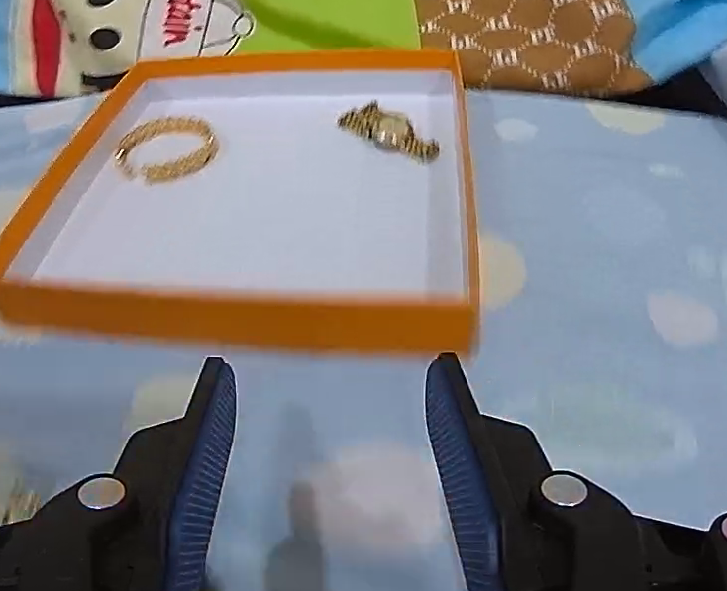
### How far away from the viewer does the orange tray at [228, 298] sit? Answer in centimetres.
21.2cm

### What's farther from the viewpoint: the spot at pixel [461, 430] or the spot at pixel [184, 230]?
the spot at pixel [184, 230]

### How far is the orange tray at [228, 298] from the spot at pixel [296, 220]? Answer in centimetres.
8.6cm

